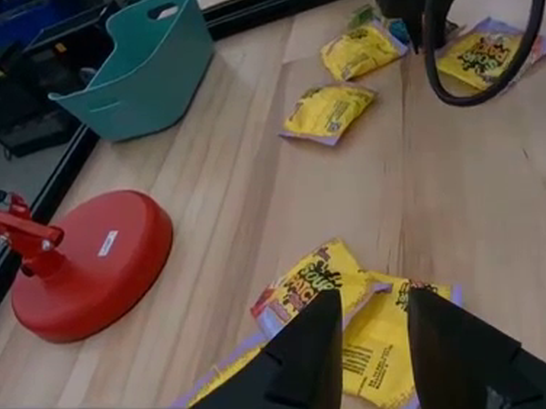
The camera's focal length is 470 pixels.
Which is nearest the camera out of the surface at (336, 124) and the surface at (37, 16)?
the surface at (336, 124)

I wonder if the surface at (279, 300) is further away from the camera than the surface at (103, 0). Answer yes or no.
no

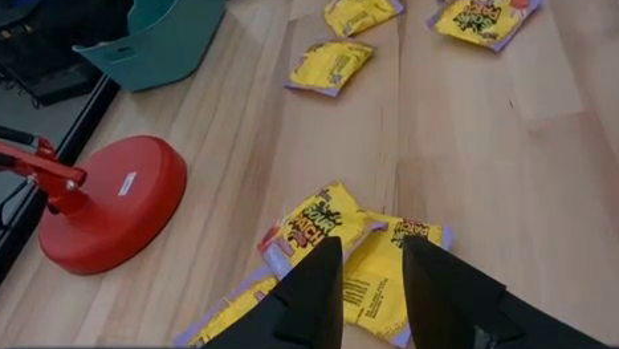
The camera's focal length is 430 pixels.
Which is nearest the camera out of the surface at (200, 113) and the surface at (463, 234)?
the surface at (463, 234)

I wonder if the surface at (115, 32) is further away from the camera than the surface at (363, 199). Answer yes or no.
yes

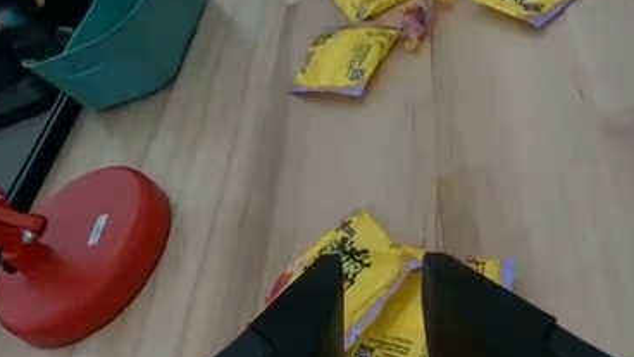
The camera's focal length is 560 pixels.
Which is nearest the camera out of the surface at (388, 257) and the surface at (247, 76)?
the surface at (388, 257)

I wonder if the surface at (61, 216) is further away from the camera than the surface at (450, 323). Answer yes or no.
yes

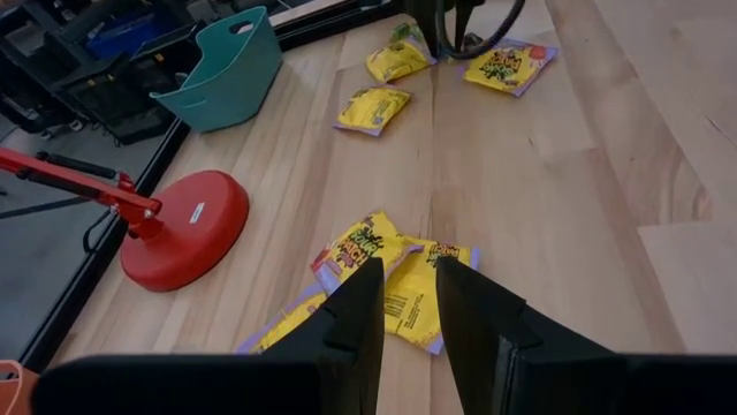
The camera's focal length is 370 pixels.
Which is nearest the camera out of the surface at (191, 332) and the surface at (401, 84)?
the surface at (191, 332)

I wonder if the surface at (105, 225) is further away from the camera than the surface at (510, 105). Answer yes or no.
yes

